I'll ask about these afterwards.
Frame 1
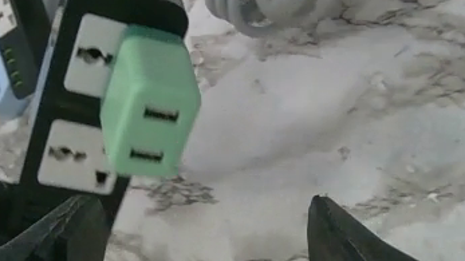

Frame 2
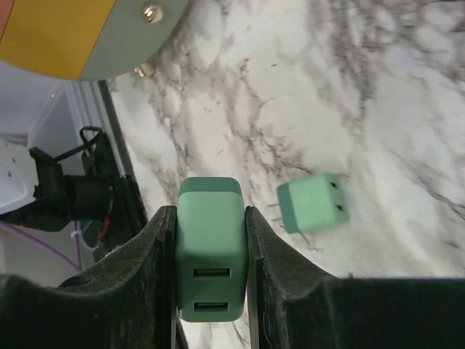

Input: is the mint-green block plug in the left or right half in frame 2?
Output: right
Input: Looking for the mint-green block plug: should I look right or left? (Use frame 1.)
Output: left
